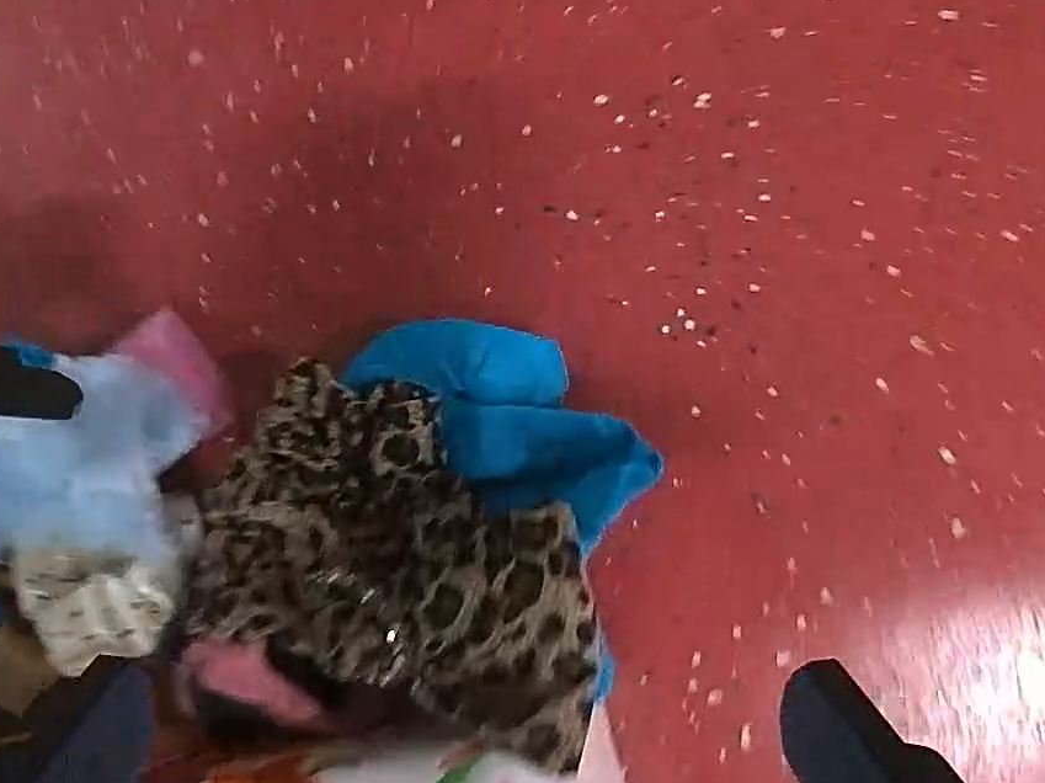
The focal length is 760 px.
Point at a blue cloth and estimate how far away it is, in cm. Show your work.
Pixel: (513, 438)
Edge pixels: (404, 324), (619, 512)
Size in the image = √((619 − 404)² + (512 − 324)²) = 286 px
True size ≈ 7.8 cm
Distance = focal length × true size / size in the image = 760 × 7.8 / 286 = 20.7 cm
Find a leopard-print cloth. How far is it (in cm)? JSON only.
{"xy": [348, 549], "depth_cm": 18.4}
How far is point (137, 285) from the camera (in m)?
0.294
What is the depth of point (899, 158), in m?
0.191
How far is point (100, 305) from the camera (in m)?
0.301
